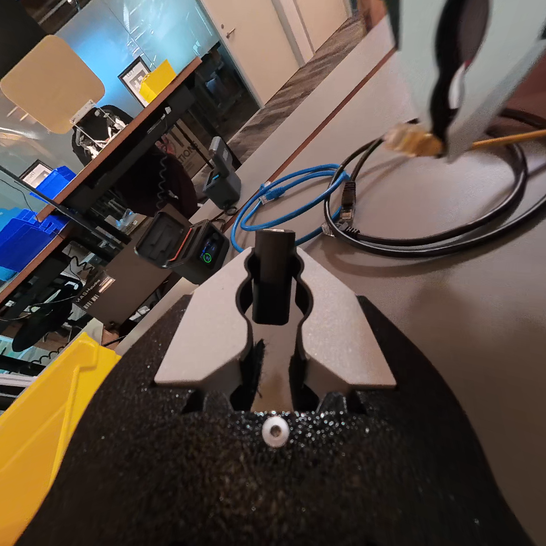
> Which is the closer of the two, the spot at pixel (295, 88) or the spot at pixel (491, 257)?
The spot at pixel (491, 257) is nearer.
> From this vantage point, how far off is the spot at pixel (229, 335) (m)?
0.08 meters or so.
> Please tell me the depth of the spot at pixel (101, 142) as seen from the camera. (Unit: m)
The depth is 1.52 meters.
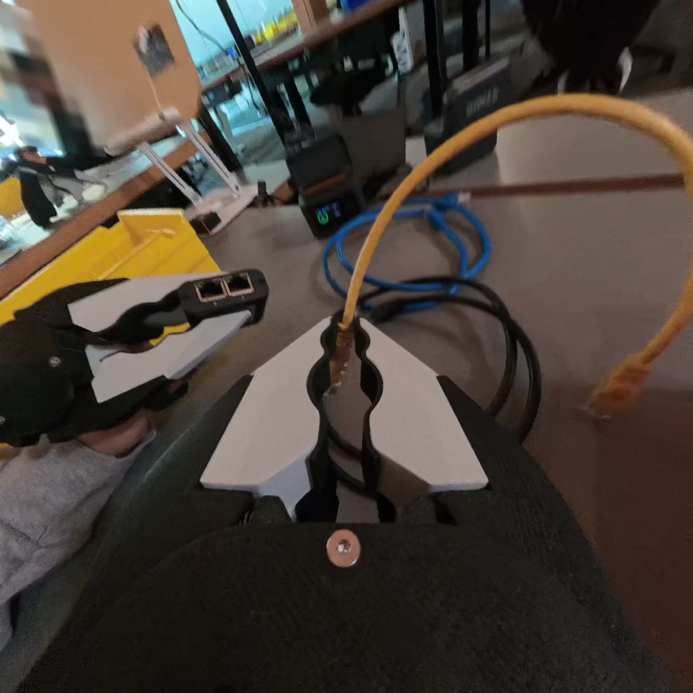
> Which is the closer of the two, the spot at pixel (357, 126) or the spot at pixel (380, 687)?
The spot at pixel (380, 687) is nearer.
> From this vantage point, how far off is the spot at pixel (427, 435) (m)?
0.08 meters or so.
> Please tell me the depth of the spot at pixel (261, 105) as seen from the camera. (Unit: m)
The depth is 4.41 meters.
